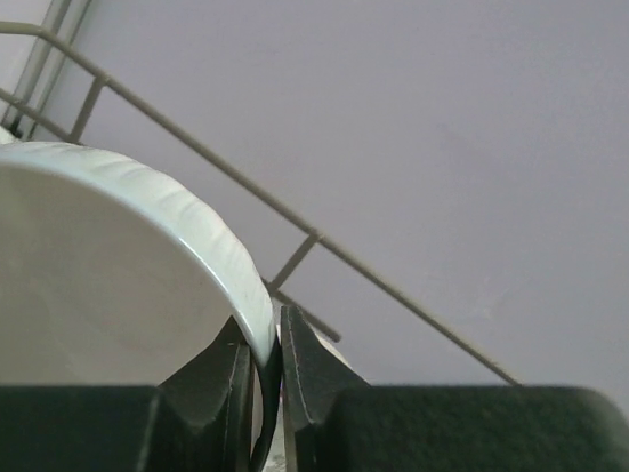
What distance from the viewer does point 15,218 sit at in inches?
5.26

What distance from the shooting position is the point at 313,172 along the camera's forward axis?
57.4cm

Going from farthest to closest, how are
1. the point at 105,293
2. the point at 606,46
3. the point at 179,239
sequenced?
the point at 606,46
the point at 105,293
the point at 179,239

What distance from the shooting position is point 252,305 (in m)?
0.112

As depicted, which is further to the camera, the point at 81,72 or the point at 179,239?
the point at 81,72

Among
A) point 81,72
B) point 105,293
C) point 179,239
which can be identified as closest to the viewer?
point 179,239

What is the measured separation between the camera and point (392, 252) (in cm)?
59.9

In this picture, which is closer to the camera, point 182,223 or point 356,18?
point 182,223

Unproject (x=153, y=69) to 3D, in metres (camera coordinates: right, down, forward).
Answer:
(-0.183, -0.189, 0.547)

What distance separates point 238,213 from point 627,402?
54.6cm

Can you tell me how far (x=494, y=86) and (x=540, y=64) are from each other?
4.6 centimetres

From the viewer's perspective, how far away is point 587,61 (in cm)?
50.7

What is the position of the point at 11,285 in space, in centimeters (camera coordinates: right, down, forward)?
(-9.8, 1.6, 15.0)

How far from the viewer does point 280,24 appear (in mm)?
521

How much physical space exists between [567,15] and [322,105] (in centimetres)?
25.2

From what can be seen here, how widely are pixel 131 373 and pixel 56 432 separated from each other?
0.150 meters

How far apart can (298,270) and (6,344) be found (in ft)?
1.541

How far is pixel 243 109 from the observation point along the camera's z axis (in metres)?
0.555

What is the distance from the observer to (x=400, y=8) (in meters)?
0.506

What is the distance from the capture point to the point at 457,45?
51.4 centimetres

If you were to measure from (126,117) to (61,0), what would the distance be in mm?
137

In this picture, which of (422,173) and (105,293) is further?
(422,173)

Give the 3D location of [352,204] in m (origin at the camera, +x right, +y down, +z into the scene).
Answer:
(0.043, -0.037, 0.583)
